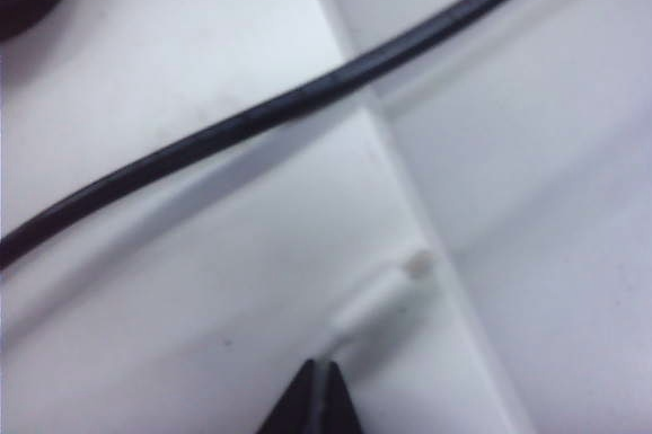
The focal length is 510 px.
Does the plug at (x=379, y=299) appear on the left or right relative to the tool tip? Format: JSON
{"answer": "right"}
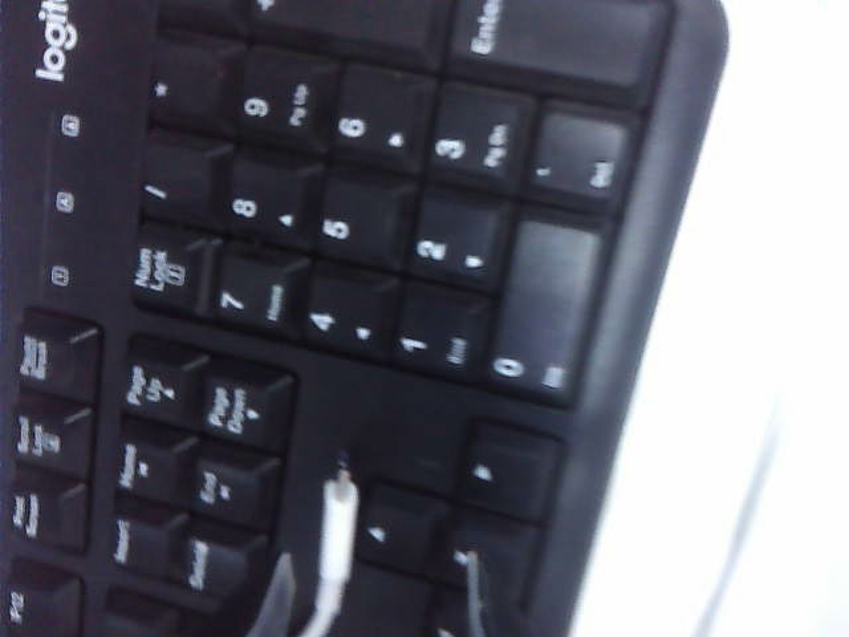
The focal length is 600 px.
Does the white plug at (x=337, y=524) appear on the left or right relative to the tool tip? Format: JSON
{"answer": "left"}
